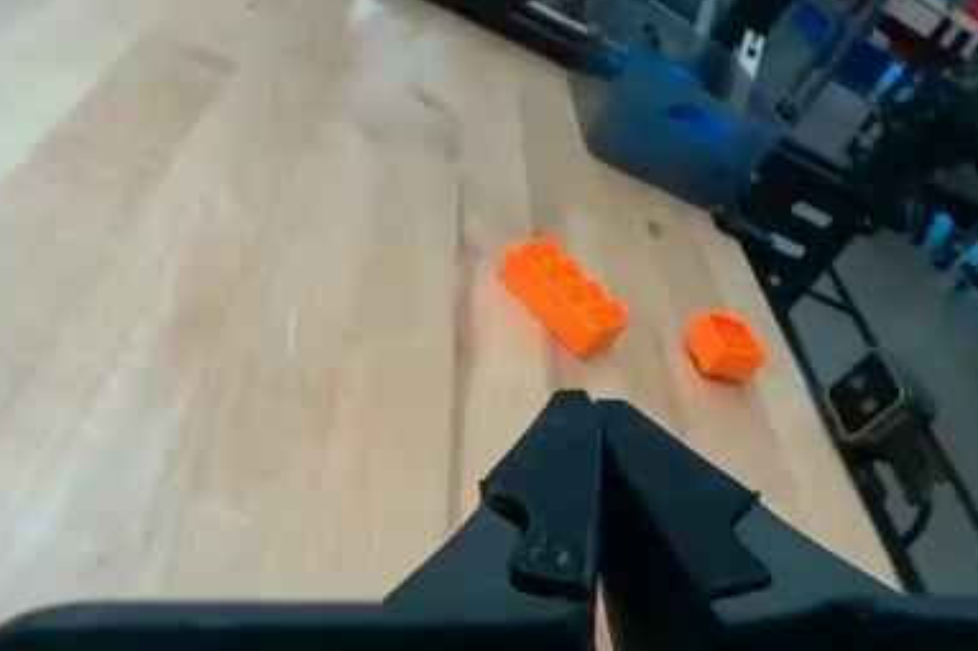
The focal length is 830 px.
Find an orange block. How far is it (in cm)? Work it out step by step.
Location: (565, 297)
Endpoints: (512, 245), (610, 343)
Size in pixels = sqrt((610 - 512)**2 + (343 - 245)**2) = 139 px
Actual size ~ 7.1 cm
Distance from the camera = focal length * actual size / size in pixels = 830 * 7.1 / 139 = 42.4 cm
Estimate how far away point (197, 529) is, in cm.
24.2
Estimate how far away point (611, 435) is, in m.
0.09
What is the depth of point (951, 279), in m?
3.76
